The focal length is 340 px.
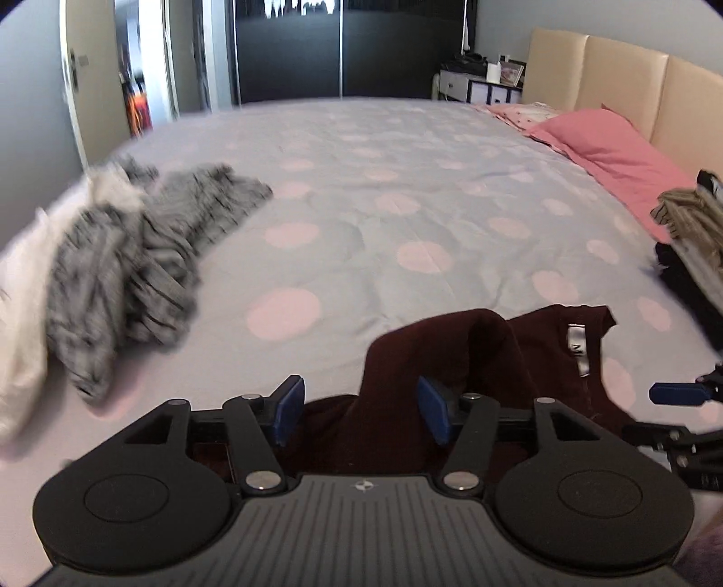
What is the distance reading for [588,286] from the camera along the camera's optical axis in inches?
15.60

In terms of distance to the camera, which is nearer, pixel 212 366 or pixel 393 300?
pixel 212 366

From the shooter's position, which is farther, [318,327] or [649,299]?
[649,299]

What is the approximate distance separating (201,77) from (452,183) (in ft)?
13.54

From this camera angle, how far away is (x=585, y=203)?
0.62m

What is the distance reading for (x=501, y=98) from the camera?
1.60 meters

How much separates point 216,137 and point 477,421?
113.1 centimetres

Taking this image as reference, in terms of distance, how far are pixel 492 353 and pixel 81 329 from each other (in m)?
0.34

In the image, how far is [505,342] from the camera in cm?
19.1

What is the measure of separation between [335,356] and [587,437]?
0.25 m

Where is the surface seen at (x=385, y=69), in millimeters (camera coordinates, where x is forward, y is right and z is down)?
(2064, 167, -1718)

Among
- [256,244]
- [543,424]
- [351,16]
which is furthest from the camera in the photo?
[351,16]

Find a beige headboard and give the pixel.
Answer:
(624, 76)

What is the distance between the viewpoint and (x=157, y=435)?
0.07 metres

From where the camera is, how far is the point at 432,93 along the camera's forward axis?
84.43 inches

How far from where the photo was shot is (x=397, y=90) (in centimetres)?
217.9

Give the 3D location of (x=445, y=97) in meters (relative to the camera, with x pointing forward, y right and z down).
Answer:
(1.883, 0.548, -1.342)

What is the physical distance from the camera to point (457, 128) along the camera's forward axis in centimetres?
100.2
